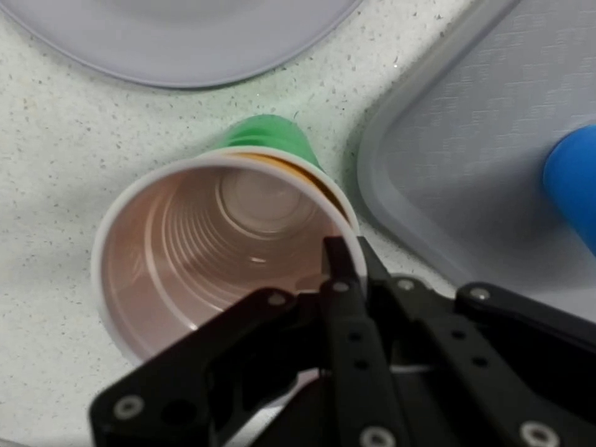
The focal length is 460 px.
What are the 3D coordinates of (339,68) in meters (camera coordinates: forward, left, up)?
(0.276, -0.024, 0.093)

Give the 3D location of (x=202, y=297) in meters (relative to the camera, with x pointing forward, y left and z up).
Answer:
(0.197, 0.042, -0.033)

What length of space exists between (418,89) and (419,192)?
0.070 metres

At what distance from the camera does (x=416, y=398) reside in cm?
9.1

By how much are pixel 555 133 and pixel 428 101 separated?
8.3cm

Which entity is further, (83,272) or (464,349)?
(83,272)

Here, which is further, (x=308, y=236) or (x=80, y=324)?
(x=80, y=324)

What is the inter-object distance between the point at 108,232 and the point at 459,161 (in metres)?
0.234

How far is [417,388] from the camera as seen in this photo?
0.094 meters

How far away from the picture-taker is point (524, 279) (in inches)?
13.60

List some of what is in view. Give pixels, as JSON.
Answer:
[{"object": "green cup", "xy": [269, 134]}]

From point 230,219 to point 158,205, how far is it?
0.234 feet

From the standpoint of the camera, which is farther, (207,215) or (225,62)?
(225,62)

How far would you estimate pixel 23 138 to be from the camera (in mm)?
295

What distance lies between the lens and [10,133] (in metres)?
0.293

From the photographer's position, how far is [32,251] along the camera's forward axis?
339 mm

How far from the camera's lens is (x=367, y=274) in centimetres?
14.3

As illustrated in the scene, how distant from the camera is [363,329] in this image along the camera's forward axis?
102 mm
